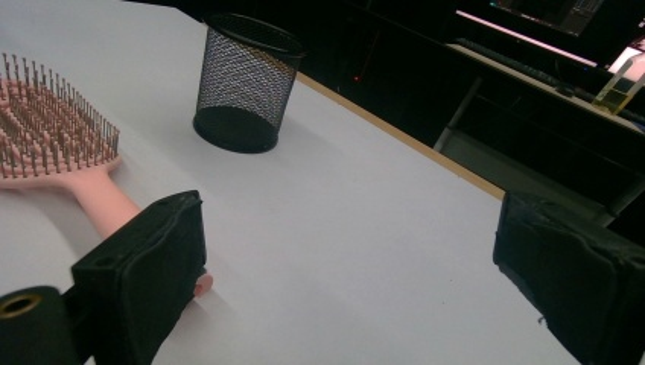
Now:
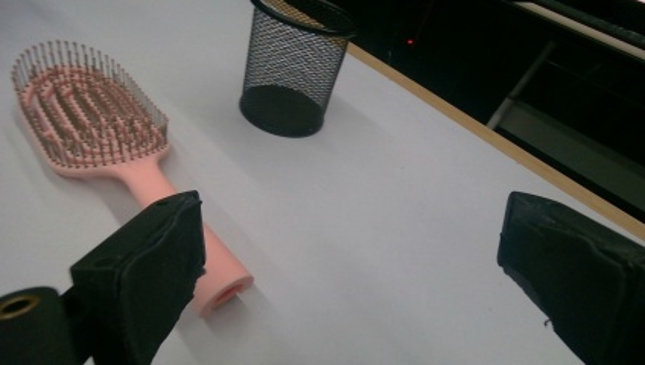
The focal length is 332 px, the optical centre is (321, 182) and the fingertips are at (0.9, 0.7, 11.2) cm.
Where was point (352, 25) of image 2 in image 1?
[301, 48]
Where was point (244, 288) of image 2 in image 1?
[202, 291]
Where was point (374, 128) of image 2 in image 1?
[328, 147]
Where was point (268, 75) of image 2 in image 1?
[222, 96]
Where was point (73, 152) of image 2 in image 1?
[11, 163]
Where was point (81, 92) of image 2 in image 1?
[19, 104]
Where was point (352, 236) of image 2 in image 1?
[311, 243]
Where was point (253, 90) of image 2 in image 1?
[207, 110]
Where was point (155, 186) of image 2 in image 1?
[106, 195]
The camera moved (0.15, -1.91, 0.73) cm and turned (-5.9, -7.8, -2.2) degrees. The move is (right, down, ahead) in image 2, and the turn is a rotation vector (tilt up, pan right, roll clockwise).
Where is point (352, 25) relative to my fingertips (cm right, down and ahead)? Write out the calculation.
Same point in image 1: (301, 48)
Lens distortion: small
Without the rotation = (301, 48) rotated by (5.9, 7.8, 2.2) degrees = (353, 6)
Parallax in y = 6 - 25 = -19 px
Pixels from centre = 6 - 182 = -176 px
Depth = (focal length × move down - pixels from centre × move ahead) / parallax = (332 × (-1.91) - (-176) × 0.73) / (-19) = (-634.12 - (-128.48)) / (-19) = -505.64 / (-19) = 26.6 cm
Right of the camera = (x - centre x) × depth / focal length = (352 - 321) × 26.6 / 332 = 2.5 cm
Down from the camera = (y - centre y) × depth / focal length = (25 - 182) × 26.6 / 332 = -12.6 cm
Offset = (right, down, depth) - fingertips = (2.5, -12.6, 26.6) - (0.9, 0.7, 11.2) = (1.6, -13.3, 15.4) cm
Between the fingers? no
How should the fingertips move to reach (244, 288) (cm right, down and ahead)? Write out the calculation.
Same point in image 1: (202, 291)
Lens distortion: small
Without the rotation = (202, 291) rotated by (5.9, 7.8, 2.2) degrees = (250, 247)
Parallax in y = 247 - 288 = -41 px
Pixels from centre = 247 - 182 = 65 px
Depth = (focal length × move down - pixels from centre × move ahead) / parallax = (332 × (-1.91) - 65 × 0.73) / (-41) = (-634.12 - 47.45) / (-41) = -681.57 / (-41) = 16.6 cm
Right of the camera = (x - centre x) × depth / focal length = (244 - 321) × 16.6 / 332 = -3.9 cm
Down from the camera = (y - centre y) × depth / focal length = (288 - 182) × 16.6 / 332 = 5.3 cm
Offset = (right, down, depth) - fingertips = (-3.9, 5.3, 16.6) - (0.9, 0.7, 11.2) = (-4.8, 4.6, 5.4) cm
Between the fingers? no
